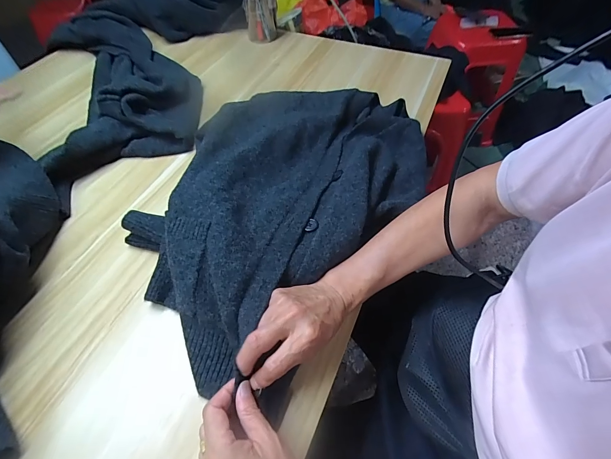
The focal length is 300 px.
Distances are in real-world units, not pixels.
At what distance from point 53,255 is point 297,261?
38.5cm

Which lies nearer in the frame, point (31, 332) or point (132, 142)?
point (31, 332)

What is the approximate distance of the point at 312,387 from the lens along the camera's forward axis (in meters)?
0.366

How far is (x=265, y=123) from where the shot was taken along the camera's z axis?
541mm

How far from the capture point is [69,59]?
2.727 ft

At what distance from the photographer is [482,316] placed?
1.185 feet

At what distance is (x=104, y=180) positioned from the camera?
1.834 ft

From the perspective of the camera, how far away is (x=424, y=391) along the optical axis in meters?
0.400

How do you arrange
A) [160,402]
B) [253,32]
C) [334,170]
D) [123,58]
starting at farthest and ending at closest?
[253,32], [123,58], [334,170], [160,402]

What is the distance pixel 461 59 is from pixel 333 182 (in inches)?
34.21

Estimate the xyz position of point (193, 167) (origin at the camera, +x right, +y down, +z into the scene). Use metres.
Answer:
(-0.165, -0.091, 0.448)

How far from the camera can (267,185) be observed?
1.552 ft

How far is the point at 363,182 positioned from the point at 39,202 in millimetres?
493

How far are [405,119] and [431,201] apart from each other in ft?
0.756

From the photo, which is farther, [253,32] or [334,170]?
[253,32]

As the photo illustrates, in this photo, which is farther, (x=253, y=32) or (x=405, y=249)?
(x=253, y=32)

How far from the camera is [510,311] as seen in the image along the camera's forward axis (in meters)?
0.332

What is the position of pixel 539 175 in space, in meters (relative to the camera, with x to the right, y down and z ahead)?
(0.232, -0.054, 0.302)

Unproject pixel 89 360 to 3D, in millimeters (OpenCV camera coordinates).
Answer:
(-271, 164, 381)

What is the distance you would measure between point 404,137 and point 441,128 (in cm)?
71.0

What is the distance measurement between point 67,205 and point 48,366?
0.262 m

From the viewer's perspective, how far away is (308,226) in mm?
420

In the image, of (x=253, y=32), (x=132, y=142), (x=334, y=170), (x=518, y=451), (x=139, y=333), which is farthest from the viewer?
(x=253, y=32)
